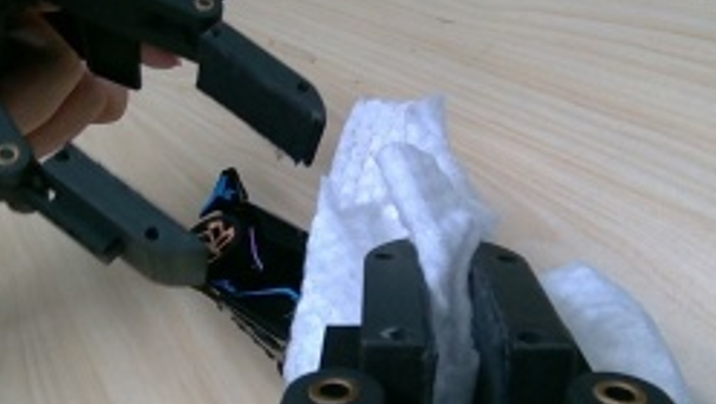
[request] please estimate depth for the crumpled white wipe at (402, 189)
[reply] Around 121 mm.
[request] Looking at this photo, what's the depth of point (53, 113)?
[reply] Maybe 210 mm.
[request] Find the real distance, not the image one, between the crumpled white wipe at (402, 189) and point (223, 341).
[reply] I'd say 139 mm.
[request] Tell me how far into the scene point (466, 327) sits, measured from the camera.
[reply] I'd say 94 mm.
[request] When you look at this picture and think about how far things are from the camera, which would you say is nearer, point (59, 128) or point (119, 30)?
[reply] Point (119, 30) is closer.
